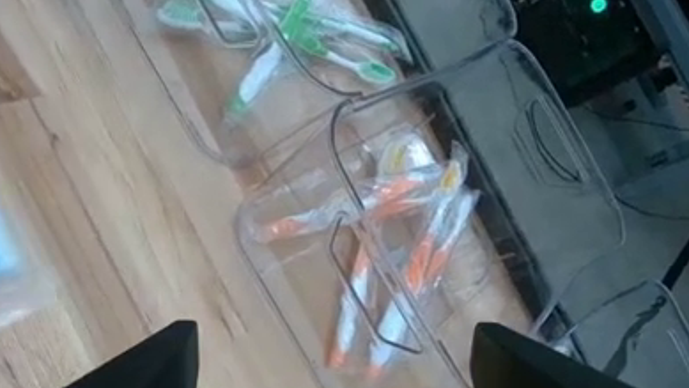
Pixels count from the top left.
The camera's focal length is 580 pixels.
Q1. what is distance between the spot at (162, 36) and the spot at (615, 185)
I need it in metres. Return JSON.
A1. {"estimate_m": 3.019}

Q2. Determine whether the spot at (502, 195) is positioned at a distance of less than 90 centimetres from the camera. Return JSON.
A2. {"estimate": true}

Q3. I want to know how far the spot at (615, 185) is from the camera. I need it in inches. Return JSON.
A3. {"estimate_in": 118.7}

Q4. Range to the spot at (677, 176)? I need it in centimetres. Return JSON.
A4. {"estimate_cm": 309.0}

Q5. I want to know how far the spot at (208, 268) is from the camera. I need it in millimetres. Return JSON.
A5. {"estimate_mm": 319}

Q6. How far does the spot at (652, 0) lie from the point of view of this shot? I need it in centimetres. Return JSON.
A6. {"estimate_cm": 265.9}

